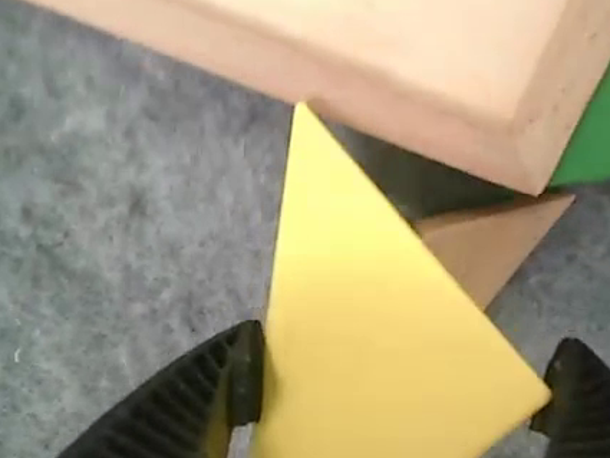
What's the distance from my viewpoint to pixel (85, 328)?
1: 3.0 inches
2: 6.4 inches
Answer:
2
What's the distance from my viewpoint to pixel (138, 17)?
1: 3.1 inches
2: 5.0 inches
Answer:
2
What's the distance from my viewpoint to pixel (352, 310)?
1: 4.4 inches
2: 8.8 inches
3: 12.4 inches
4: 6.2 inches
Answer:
1
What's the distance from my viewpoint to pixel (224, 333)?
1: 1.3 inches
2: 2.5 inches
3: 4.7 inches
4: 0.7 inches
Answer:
3
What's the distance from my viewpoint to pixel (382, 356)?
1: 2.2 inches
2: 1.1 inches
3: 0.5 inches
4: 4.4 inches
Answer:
4
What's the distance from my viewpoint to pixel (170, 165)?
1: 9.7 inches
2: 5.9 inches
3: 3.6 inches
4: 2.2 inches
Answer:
2
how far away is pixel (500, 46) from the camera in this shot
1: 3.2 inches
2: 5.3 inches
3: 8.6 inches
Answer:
2
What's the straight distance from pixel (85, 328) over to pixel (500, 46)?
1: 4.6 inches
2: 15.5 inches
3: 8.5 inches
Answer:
1
